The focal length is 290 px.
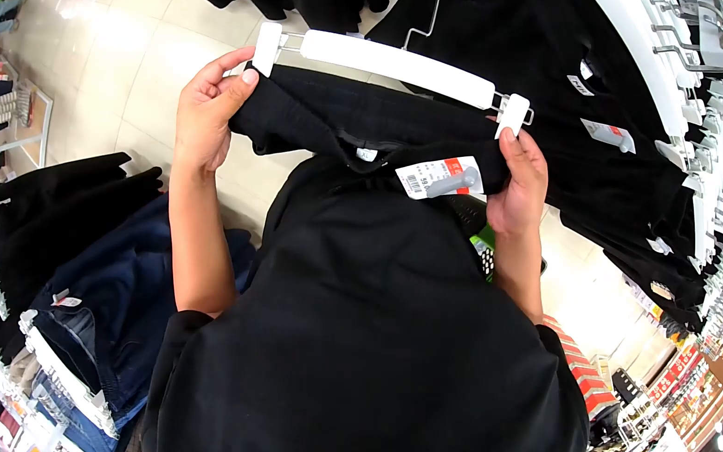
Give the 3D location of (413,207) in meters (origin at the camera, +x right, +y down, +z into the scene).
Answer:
(0.058, -0.020, 0.313)

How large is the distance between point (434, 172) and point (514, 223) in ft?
0.340

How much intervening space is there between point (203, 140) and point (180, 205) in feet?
0.259

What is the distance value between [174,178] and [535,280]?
44.3 centimetres

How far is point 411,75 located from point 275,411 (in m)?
0.297

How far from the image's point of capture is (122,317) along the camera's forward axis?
47.5cm

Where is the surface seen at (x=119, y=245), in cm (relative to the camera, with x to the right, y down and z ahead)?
(-74.6, 7.7, 64.6)

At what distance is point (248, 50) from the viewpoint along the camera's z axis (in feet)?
0.775

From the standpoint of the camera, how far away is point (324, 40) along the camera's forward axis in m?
0.239

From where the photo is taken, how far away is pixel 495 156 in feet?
0.871

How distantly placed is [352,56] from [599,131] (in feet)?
1.076

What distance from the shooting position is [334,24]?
70.2cm

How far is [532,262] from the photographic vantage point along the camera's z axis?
0.297m

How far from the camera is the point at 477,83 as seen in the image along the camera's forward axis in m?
0.244

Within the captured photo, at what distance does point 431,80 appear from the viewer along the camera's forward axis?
24.7 centimetres

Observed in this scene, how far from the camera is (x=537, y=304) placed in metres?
0.329

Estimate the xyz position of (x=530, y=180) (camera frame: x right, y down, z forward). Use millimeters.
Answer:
(167, -43, 244)

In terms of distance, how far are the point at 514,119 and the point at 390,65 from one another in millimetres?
138
